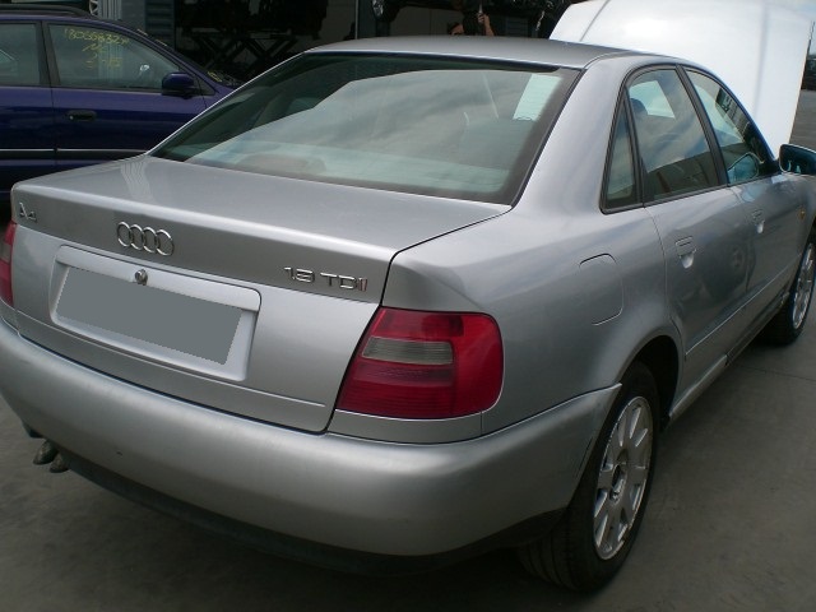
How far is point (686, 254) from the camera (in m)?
2.491
